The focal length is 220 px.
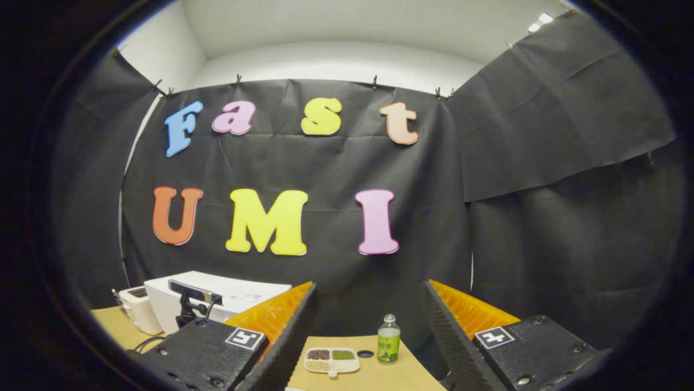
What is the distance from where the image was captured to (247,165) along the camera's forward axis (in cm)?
85.9

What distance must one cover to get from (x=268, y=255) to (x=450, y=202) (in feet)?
2.751

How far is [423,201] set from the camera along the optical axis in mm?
910

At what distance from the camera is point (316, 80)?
3.322ft

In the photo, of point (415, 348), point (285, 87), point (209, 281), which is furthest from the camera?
point (285, 87)

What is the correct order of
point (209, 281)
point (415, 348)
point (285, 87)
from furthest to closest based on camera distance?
point (285, 87) → point (415, 348) → point (209, 281)

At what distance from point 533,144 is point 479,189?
0.354 m

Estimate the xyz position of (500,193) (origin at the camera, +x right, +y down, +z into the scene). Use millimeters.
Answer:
(619, -13, 694)

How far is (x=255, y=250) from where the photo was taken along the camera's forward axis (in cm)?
77.8

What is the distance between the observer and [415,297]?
0.792m

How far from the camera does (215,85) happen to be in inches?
34.12

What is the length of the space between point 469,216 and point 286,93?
1.155 m

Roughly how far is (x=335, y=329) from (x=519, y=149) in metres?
1.114

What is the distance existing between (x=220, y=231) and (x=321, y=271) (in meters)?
0.466

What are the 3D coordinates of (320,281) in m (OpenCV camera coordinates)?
(-0.111, 0.381, 0.770)

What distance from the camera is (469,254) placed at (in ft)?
2.758

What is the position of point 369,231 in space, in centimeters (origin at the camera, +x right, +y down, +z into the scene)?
(9.1, 16.5, 84.1)

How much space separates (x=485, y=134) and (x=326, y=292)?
105.1cm

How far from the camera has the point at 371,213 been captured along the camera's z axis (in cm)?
86.2

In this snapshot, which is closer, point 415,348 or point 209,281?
point 209,281

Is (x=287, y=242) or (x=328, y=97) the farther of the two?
(x=328, y=97)

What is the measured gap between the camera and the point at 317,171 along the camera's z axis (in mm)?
900

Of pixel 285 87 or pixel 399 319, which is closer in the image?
pixel 399 319
